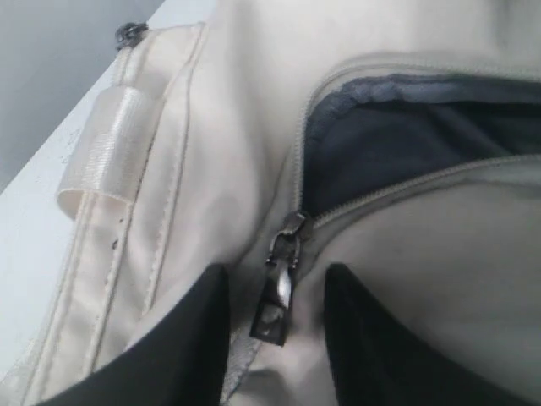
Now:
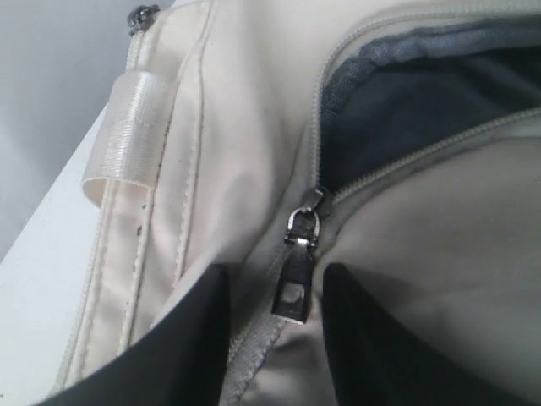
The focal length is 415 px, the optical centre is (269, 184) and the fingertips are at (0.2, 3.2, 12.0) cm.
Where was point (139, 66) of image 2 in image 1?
[124, 81]
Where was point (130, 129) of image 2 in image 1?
[113, 143]
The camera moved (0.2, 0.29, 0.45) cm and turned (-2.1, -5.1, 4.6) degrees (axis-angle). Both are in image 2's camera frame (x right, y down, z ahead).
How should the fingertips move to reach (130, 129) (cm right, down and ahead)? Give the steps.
Match in image 1: (113, 143)
Lens distortion: too large to triangulate
Depth ≈ 12.7 cm
Right of the camera = (x - centre x) × depth / focal length = (130 - 269) × 12.7 / 415 = -4.3 cm
Down from the camera = (y - centre y) × depth / focal length = (129 - 184) × 12.7 / 415 = -1.7 cm
From the fingertips = (right, down, depth) - fingertips = (-4.3, -1.7, 12.7) - (0.2, 3.2, 12.0) = (-4.5, -4.9, 0.7) cm
Between the fingers? no
